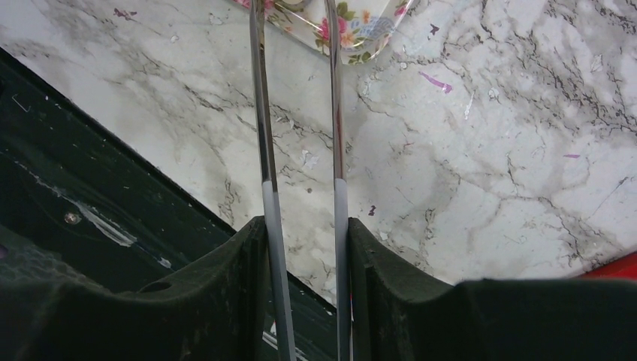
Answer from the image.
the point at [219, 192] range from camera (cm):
26
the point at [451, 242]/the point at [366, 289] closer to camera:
point at [366, 289]
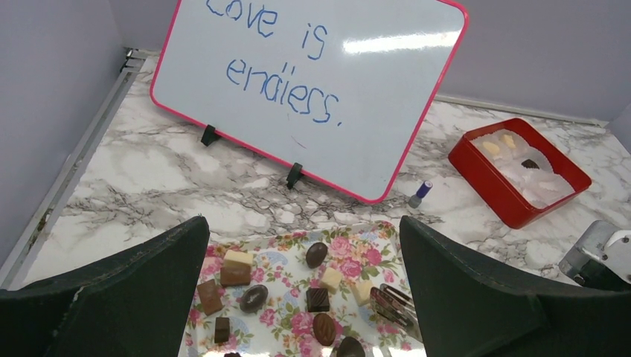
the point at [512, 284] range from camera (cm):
7
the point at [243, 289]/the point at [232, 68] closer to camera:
point at [243, 289]
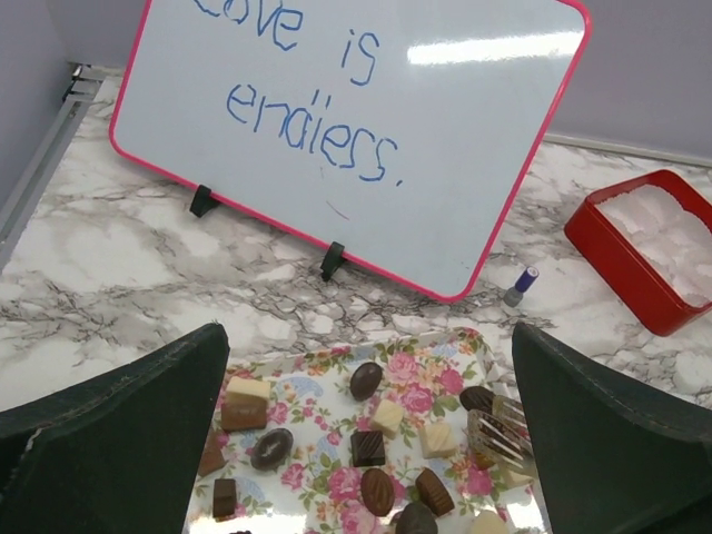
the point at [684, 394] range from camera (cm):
49
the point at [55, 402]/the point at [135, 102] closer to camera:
point at [55, 402]
